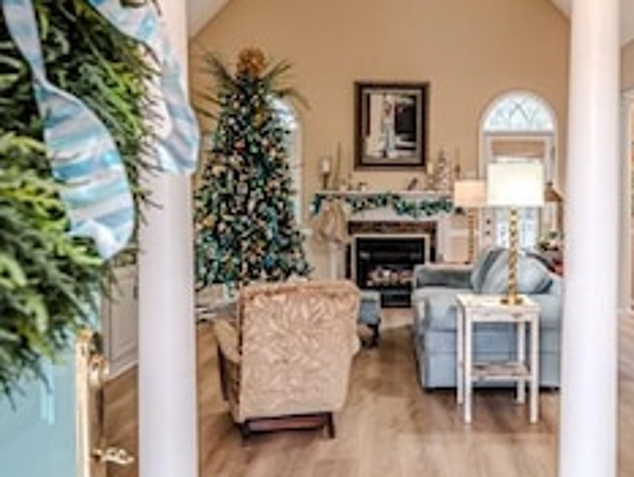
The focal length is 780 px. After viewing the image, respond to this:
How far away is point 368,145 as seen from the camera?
359 inches

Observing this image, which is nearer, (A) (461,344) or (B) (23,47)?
(B) (23,47)

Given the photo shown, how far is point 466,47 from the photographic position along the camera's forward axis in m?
8.98

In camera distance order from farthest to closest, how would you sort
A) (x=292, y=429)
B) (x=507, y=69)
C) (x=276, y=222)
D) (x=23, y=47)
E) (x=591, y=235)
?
1. (x=507, y=69)
2. (x=276, y=222)
3. (x=292, y=429)
4. (x=591, y=235)
5. (x=23, y=47)

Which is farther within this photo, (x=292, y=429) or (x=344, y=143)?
(x=344, y=143)

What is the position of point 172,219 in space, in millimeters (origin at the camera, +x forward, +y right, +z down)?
(2755, -486, -65)

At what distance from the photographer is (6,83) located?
0.56 m

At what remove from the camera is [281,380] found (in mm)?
4241

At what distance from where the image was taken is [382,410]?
16.3 ft

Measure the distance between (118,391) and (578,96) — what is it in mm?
3924

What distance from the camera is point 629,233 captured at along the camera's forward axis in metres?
8.76

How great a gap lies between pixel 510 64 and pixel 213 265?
4221 millimetres

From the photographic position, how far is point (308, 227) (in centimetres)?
917

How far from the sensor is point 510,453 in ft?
13.3

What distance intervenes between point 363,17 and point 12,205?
29.1 ft

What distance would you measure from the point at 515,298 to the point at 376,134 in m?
4.50

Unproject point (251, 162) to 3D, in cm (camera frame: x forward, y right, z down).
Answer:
(731, -57, -70)

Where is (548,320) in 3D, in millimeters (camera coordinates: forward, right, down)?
(5113, 1560, 546)

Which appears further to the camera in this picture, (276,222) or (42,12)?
(276,222)

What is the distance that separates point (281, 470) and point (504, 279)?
8.05 ft

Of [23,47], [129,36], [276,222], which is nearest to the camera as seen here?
[23,47]

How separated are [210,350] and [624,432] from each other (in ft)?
12.7

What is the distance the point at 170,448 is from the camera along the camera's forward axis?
2.75m
